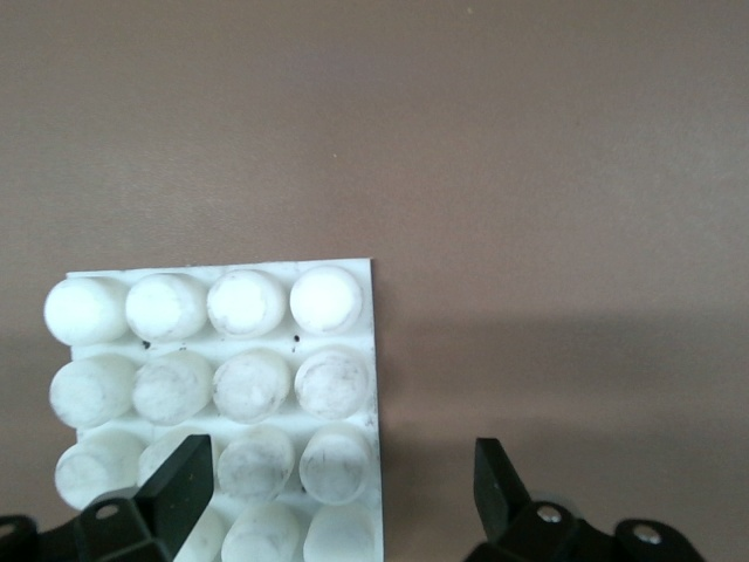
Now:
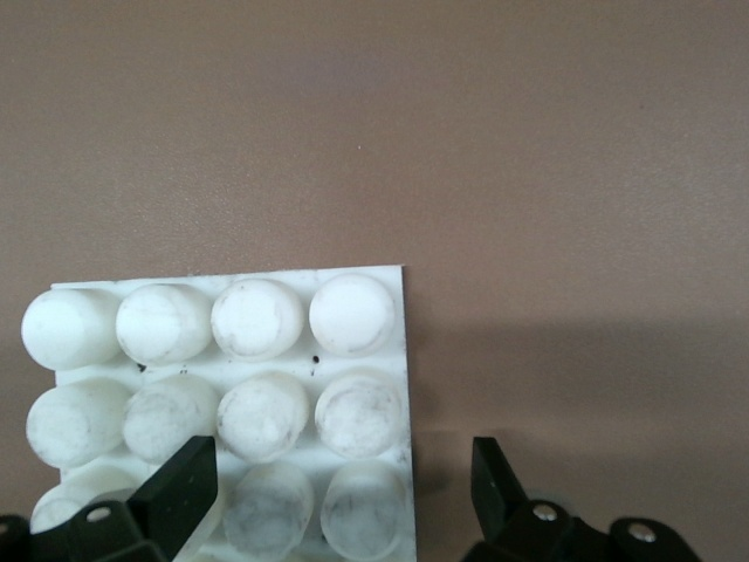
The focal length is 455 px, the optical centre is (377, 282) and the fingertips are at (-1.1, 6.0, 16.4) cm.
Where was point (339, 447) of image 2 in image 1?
[314, 410]
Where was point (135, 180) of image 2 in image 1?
[138, 182]
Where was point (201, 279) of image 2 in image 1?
[198, 269]
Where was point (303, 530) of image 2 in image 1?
[285, 480]
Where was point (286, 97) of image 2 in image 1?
[271, 110]
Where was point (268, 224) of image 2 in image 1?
[256, 221]
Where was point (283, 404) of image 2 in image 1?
[268, 375]
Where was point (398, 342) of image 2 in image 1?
[366, 324]
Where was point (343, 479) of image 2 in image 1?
[318, 438]
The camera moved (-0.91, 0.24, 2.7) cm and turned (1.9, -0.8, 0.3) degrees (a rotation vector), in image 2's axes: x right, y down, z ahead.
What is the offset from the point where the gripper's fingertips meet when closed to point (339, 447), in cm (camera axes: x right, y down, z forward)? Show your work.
Match in image 1: (314, 410)
Lens distortion: small
Without the rotation = (314, 410) rotated by (-1.9, 0.8, -0.3) degrees = (321, 427)
Shift in y = 427 - 447 = -20 px
Pixels from centre = 427 - 282 = 145 px
Depth = (focal length * move down - pixels from centre * move ahead) / shift = (455 * 0.24 - 145 * 2.7) / (-20) = (109.2 - 391.5) / (-20) = -282.3 / (-20) = 14.1 cm
Right of the camera = (x - centre x) * depth / focal length = (339 - 377) * 14.1 / 455 = -1.2 cm
Down from the camera = (y - centre y) * depth / focal length = (447 - 282) * 14.1 / 455 = 5.1 cm
Offset = (right, down, depth) - fingertips = (-1.2, 5.1, 14.1) - (-1.1, 6.0, 16.4) = (-0.1, -0.9, -2.3) cm
Would the fingertips close on that exact spot? maybe
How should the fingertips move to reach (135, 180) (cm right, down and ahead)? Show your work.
Match in image 1: (138, 182)
Lens distortion: small
Without the rotation = (138, 182) rotated by (-1.9, 0.8, -0.3) degrees = (147, 200)
Shift in y = 200 - 180 = 20 px
Pixels from centre = 200 - 282 = -82 px
Depth = (focal length * move down - pixels from centre * move ahead) / shift = (455 * 0.24 - (-82) * 2.7) / 20 = (109.2 - (-221.4)) / 20 = 330.6 / 20 = 16.5 cm
Right of the camera = (x - centre x) * depth / focal length = (135 - 377) * 16.5 / 455 = -8.8 cm
Down from the camera = (y - centre y) * depth / focal length = (180 - 282) * 16.5 / 455 = -3.7 cm
Offset = (right, down, depth) - fingertips = (-8.8, -3.7, 16.5) - (-1.1, 6.0, 16.4) = (-7.7, -9.7, 0.1) cm
Would the fingertips close on that exact spot? no
